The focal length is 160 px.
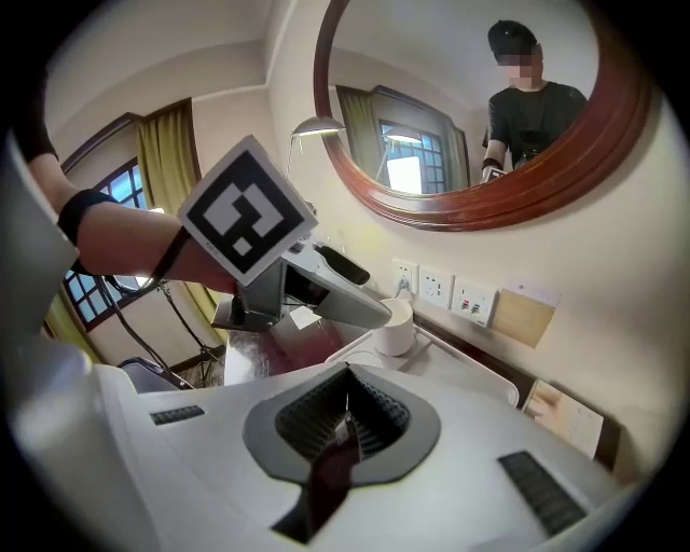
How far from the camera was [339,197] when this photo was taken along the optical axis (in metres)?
0.594

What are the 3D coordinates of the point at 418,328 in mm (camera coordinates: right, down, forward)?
(167, 113, 352)

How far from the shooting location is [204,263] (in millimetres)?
114

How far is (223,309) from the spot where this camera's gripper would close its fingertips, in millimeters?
131

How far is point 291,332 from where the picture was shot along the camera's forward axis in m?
0.477

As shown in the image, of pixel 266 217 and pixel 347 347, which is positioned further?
pixel 347 347

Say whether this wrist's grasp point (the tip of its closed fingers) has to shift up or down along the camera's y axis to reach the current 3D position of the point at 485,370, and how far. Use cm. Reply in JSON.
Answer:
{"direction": "down", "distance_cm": 11.2}

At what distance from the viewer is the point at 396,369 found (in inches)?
11.34

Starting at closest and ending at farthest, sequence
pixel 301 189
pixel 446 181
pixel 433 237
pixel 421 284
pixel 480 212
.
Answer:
pixel 480 212
pixel 446 181
pixel 433 237
pixel 421 284
pixel 301 189

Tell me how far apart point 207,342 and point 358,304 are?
184.2cm

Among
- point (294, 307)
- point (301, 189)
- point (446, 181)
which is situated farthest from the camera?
point (301, 189)

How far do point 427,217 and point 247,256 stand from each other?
31.7cm

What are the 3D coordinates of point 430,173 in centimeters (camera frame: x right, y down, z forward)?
(15.7, -20.2, 25.4)

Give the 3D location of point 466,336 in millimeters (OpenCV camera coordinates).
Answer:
(282, 136, 323)

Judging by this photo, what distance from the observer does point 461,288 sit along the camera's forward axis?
299 millimetres

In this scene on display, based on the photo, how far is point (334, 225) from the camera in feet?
2.357

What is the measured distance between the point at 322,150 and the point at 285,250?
68.4 centimetres

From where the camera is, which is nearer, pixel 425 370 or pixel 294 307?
pixel 425 370

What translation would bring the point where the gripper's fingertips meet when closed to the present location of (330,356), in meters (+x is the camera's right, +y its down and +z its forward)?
(-0.030, 0.117, 0.233)

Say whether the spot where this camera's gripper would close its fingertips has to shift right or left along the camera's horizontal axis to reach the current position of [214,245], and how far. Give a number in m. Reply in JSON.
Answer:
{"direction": "left", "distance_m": 0.071}

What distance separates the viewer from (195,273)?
0.115 metres

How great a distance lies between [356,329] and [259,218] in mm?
403

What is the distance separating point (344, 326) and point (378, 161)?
0.452m

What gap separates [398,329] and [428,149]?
0.338 metres

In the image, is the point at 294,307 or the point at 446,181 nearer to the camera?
the point at 446,181

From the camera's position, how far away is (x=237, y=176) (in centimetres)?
6.6

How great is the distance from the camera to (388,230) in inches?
17.25
